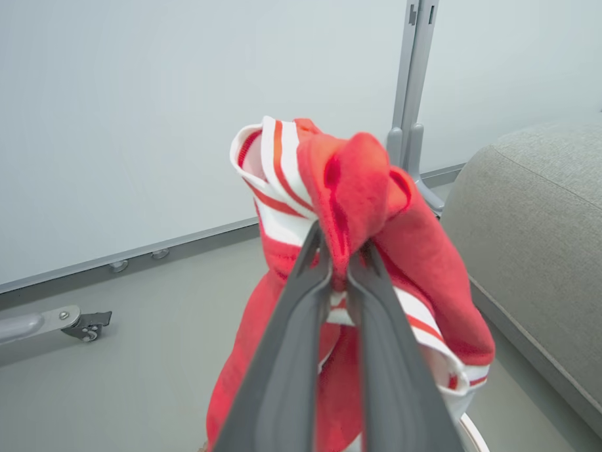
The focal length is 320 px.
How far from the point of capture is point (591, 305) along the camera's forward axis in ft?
1.149

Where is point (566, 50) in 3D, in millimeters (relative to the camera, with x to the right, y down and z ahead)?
(762, -505, 816)

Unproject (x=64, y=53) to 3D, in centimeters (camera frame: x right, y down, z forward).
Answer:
(-33.9, -24.7, 46.3)

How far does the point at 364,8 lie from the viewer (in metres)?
0.576

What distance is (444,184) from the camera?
3.092 feet

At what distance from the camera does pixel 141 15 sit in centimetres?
47.0

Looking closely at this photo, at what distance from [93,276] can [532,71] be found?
1.230 meters

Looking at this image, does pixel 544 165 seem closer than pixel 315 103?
Yes

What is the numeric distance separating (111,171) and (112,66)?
0.585 ft

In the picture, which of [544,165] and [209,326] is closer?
[544,165]

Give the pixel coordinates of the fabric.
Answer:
(408, 261)

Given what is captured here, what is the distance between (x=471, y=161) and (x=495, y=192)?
0.281 ft

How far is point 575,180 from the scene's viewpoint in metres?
0.381

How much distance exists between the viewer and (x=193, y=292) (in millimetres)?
696

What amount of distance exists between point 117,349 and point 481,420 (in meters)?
0.624

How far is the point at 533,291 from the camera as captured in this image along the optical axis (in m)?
0.421

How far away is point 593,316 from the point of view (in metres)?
0.352

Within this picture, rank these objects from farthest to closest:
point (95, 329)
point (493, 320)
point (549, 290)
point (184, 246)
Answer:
point (184, 246) → point (95, 329) → point (493, 320) → point (549, 290)
